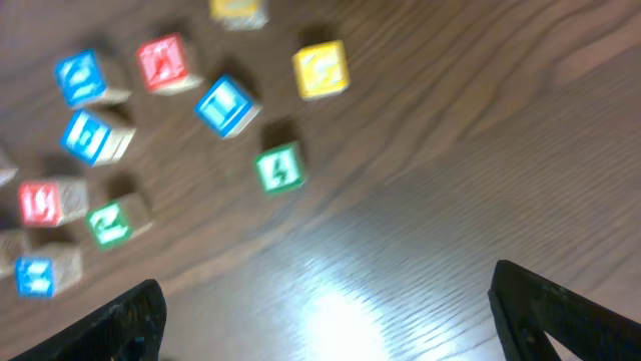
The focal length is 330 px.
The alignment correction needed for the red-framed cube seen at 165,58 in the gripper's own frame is 107 mm to the left and 54 mm up.
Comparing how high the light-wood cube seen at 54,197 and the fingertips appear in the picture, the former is higher.
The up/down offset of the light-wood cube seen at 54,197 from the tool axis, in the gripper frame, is 44 mm down.
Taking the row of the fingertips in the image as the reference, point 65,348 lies below it.
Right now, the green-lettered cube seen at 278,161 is 150 mm from the gripper tips.
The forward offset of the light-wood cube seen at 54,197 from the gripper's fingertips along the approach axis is 146 mm.
